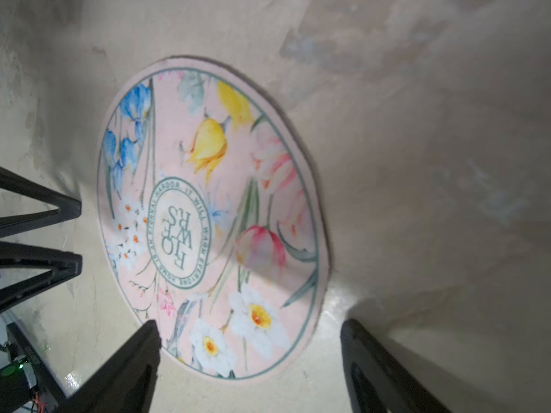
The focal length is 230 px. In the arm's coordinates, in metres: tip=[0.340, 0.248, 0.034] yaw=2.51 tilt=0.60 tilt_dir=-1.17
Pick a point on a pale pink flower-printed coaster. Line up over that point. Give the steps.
Pale pink flower-printed coaster: pixel (212, 227)
Going straight down, the gripper lands at: (276, 306)
Offset right in the image ≈ -0.039 m
Offset up in the image ≈ 0.032 m
Image right, in the arm's axes = (cos(yaw), sin(yaw)) = (cos(2.51), sin(2.51)) = (-0.807, 0.590)
Image up, in the arm's axes = (-sin(yaw), cos(yaw)) = (-0.590, -0.807)
Move = offset right × image right + offset up × image up = -0.039 × (-0.807, 0.590) + 0.032 × (-0.590, -0.807) = (0.013, -0.049) m
Target = tip + move = (0.340, 0.248) + (0.013, -0.049) = (0.353, 0.199) m
Distance to move = √(0.013² + (-0.049)²) = 0.051 m
Lined up to begin with (within 0.02 m)? 0.051 ≥ 0.02, so no
